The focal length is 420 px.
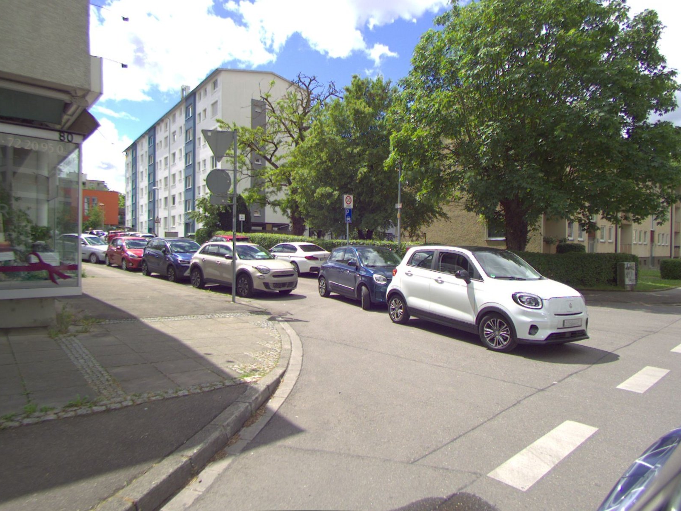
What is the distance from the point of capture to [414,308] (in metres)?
8.25

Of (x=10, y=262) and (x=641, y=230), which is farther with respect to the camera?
(x=641, y=230)

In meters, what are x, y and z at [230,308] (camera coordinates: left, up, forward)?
(2.39, -1.09, 8.98)

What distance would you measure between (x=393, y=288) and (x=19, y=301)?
6.49 m

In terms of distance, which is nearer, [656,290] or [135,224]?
[656,290]

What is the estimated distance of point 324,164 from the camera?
23555 millimetres

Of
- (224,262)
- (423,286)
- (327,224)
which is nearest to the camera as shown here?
(423,286)

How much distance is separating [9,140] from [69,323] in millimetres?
2786

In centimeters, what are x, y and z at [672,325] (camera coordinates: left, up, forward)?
(-703, -142, 955)

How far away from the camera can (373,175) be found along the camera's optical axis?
71.9ft

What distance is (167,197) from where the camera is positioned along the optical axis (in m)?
54.4

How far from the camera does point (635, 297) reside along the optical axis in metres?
14.9

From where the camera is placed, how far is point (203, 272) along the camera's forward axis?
13330 millimetres

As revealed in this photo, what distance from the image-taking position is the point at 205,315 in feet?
26.5

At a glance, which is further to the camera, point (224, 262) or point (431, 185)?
point (431, 185)

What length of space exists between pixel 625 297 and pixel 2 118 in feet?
56.1

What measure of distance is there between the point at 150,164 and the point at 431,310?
203ft

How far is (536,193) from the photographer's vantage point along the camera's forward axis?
15.5 meters

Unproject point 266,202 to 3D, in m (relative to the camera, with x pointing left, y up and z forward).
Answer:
(6.81, 4.68, 38.16)

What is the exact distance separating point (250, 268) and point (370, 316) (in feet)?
14.1

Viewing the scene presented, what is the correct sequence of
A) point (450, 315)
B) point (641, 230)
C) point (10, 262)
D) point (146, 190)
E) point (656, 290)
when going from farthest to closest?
point (146, 190) > point (641, 230) > point (656, 290) > point (450, 315) > point (10, 262)

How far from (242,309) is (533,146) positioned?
11.9 m

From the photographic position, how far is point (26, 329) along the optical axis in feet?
19.1
